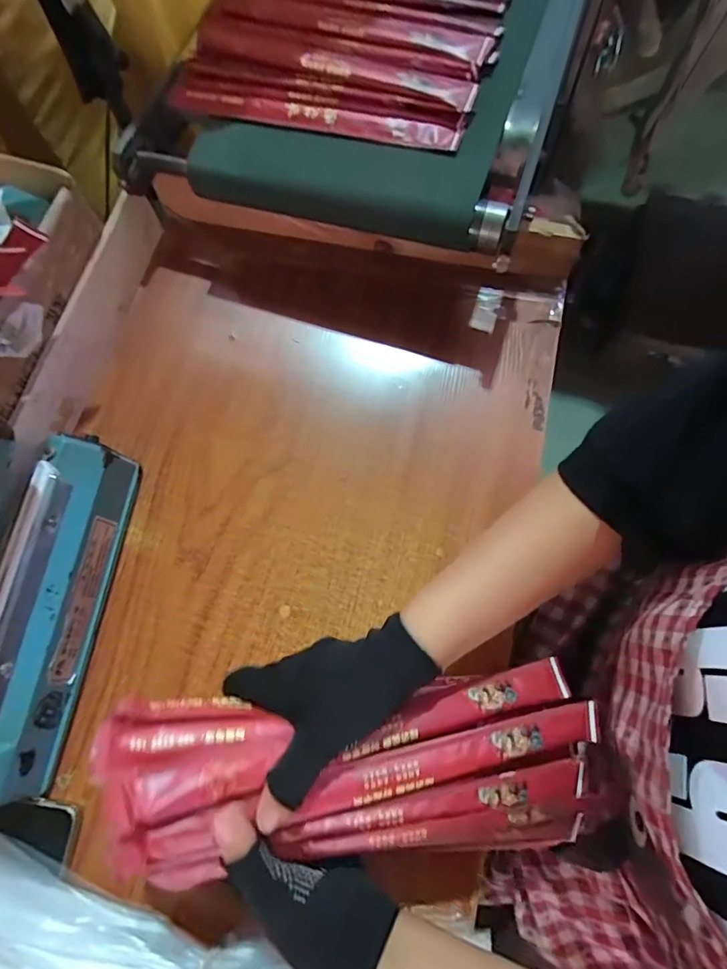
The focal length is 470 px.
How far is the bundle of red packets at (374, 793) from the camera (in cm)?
32.0
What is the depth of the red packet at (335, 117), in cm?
48.5
